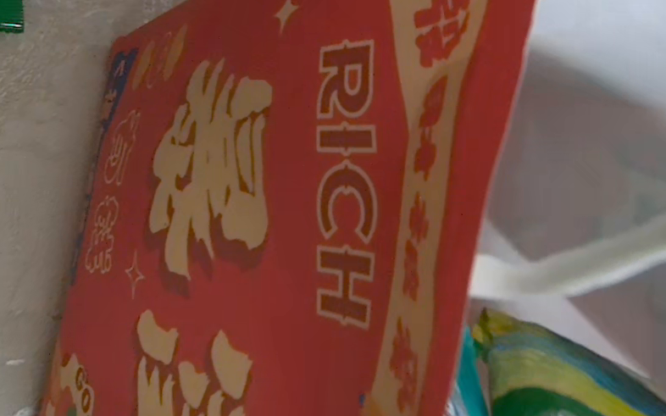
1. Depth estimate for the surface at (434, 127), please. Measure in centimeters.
8.7cm.
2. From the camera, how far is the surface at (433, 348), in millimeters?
79mm.
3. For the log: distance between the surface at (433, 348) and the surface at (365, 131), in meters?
0.041m.
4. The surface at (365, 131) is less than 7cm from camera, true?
No.
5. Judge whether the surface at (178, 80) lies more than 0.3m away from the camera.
No.
